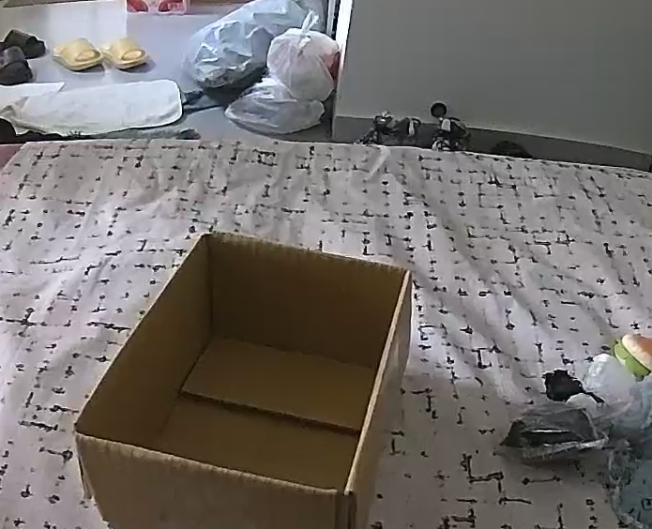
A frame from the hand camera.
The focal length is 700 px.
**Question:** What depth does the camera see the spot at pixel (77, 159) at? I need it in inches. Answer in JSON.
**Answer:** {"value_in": 29.3}

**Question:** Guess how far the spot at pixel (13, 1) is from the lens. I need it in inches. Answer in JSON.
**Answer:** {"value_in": 106.0}

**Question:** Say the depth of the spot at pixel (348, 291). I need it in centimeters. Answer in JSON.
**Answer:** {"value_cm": 47.1}

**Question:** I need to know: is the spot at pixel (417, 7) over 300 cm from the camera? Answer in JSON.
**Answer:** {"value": false}

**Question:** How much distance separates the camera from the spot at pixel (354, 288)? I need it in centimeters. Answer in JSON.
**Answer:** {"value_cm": 46.8}

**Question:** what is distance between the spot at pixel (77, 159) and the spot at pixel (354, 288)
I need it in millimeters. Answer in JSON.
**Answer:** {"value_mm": 428}

